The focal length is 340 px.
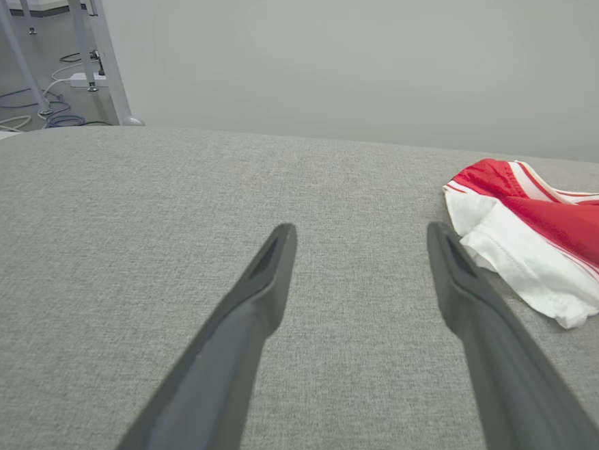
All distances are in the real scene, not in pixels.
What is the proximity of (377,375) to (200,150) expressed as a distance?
0.928 ft

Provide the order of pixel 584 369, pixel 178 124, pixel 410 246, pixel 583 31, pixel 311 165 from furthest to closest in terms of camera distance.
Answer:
pixel 178 124 > pixel 583 31 > pixel 311 165 > pixel 410 246 > pixel 584 369

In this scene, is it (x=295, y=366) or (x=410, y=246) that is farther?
(x=410, y=246)

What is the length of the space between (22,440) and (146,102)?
62.7 centimetres

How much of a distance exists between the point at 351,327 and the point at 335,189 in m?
0.141

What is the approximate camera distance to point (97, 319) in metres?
0.206

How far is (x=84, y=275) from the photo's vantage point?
0.750ft

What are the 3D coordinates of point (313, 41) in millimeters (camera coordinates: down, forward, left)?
(-308, 547, -24)

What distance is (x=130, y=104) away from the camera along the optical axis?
0.676 meters

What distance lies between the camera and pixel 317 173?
32.7 centimetres

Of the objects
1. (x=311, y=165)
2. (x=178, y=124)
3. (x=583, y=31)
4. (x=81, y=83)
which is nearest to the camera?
(x=311, y=165)

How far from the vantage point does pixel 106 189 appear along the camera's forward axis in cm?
30.3

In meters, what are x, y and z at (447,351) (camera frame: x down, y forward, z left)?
(0.073, 0.184, -0.085)

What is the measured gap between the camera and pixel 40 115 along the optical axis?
125.3cm

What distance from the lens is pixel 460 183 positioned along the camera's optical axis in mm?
293

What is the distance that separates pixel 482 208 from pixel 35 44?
2591 millimetres

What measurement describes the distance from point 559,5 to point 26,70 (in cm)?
152.5

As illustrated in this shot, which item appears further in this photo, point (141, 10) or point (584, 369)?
point (141, 10)

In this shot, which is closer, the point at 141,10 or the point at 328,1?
the point at 328,1

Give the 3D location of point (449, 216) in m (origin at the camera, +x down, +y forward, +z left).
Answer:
(-0.007, 0.277, -0.131)

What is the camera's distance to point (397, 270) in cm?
22.9

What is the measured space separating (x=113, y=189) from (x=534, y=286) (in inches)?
13.18

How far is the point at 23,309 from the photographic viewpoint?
0.694 feet
